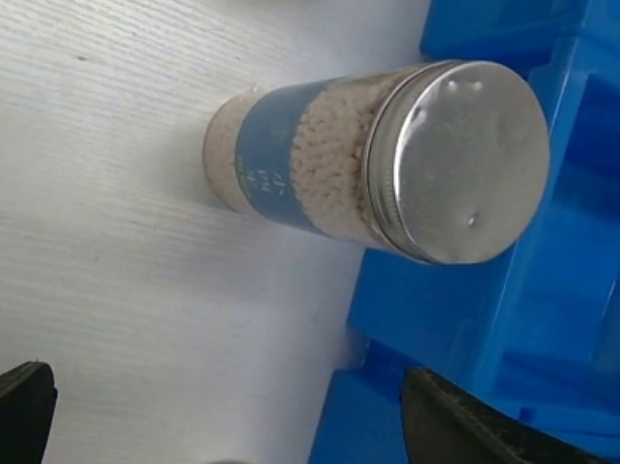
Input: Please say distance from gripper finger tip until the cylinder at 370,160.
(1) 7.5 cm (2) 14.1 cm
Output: 1
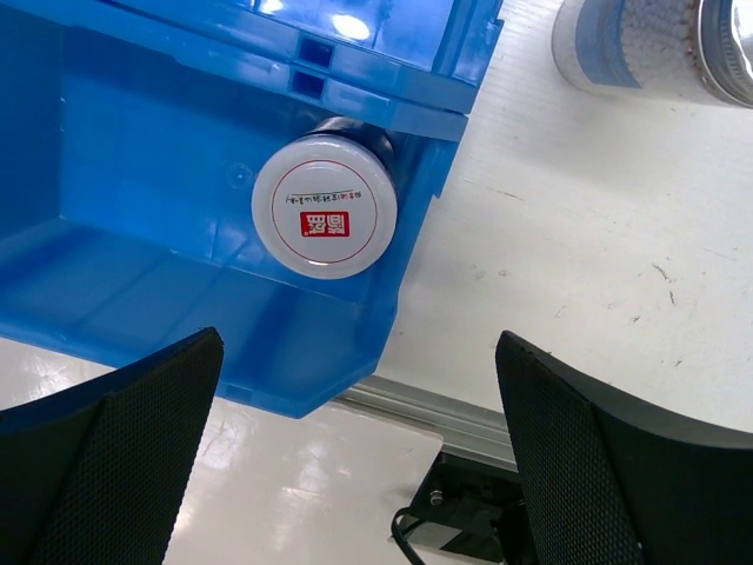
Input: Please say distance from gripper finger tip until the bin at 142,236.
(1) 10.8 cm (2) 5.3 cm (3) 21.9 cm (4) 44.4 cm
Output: 3
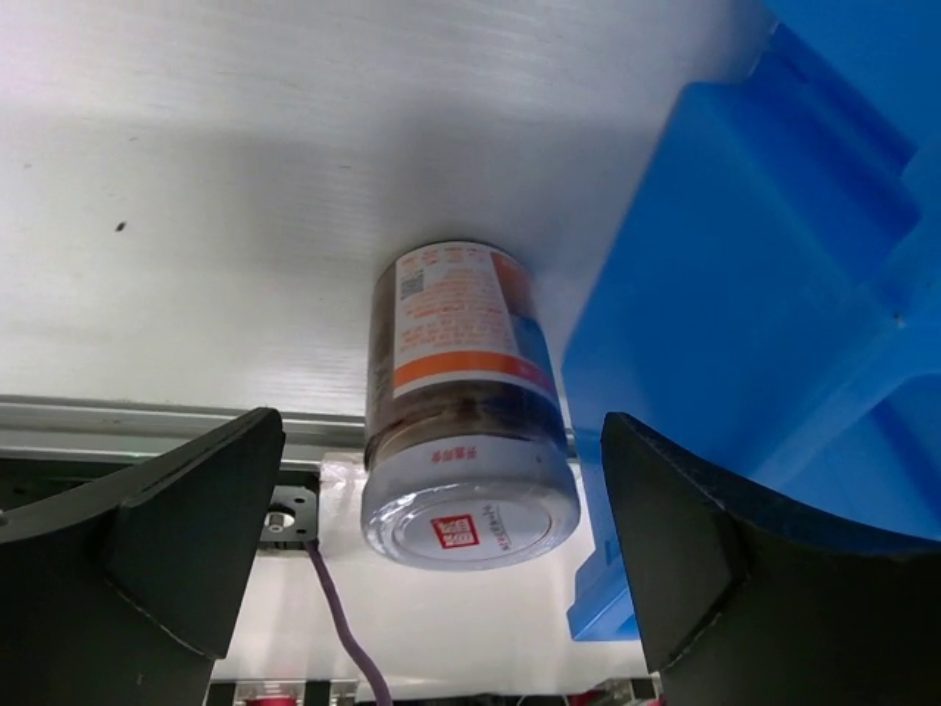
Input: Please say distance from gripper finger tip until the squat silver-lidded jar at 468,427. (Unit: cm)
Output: 1.0 cm
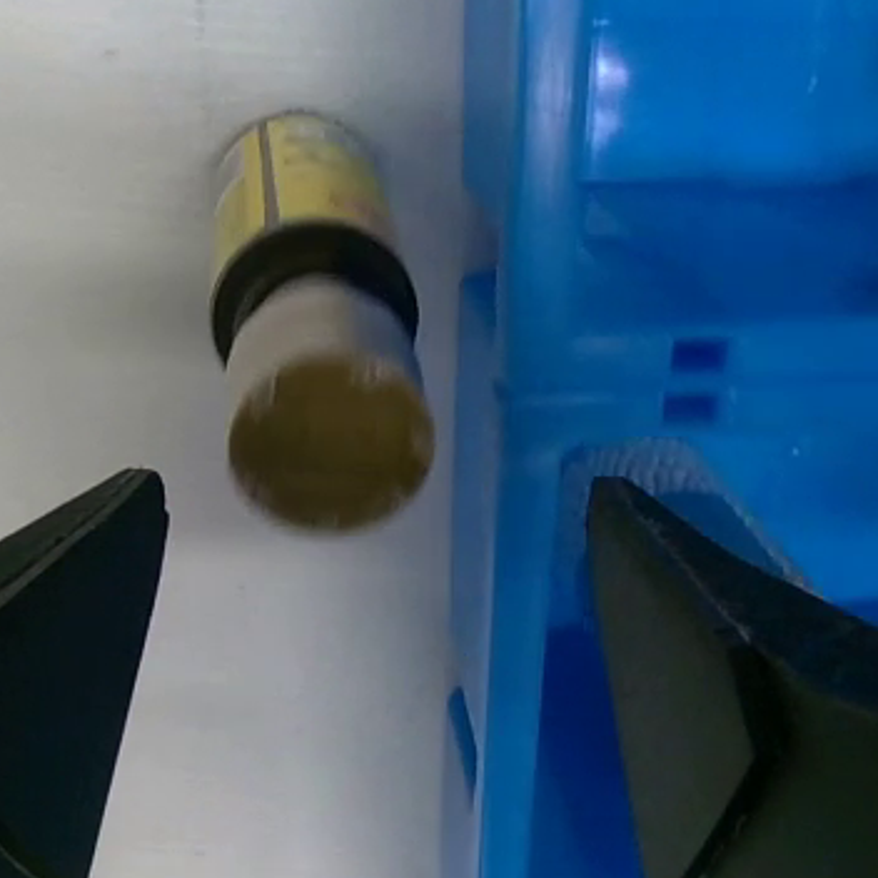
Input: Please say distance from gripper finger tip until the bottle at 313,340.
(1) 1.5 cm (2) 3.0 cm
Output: 2
